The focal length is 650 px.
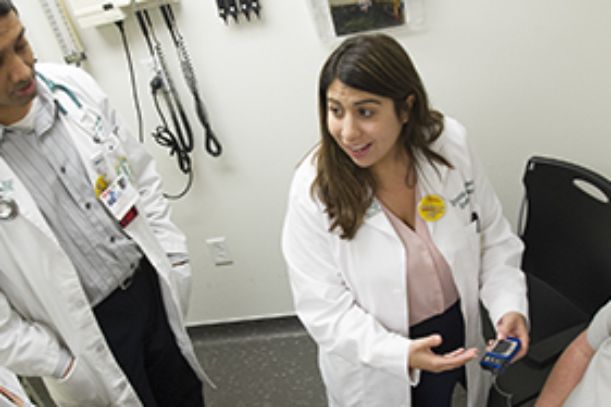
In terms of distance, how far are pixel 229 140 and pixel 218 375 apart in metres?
1.02

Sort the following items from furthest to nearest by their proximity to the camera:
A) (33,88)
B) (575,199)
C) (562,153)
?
1. (562,153)
2. (575,199)
3. (33,88)

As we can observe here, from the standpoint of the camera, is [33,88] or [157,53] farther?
[157,53]

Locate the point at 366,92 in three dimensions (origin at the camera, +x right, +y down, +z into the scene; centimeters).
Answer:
(12, -23, 141)

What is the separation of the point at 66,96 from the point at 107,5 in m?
0.52

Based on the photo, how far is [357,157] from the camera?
147 cm

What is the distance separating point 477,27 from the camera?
216 centimetres

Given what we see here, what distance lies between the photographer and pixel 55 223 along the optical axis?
1.59 m

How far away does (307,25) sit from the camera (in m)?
2.19

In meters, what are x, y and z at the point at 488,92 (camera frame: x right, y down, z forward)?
(0.59, -0.36, 2.27)

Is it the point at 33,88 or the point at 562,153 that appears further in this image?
the point at 562,153

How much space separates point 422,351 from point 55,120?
41.7 inches

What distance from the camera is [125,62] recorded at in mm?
2274

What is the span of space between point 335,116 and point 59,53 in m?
1.23

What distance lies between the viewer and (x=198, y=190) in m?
2.55

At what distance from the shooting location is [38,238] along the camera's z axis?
4.99 ft

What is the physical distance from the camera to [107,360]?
5.38 ft

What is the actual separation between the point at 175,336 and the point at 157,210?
382 mm

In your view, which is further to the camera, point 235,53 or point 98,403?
point 235,53

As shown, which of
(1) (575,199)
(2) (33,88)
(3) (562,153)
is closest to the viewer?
(2) (33,88)

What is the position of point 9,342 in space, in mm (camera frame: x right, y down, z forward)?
(-715, 335, 1500)

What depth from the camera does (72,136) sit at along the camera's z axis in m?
1.64

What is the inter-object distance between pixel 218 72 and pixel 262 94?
167mm
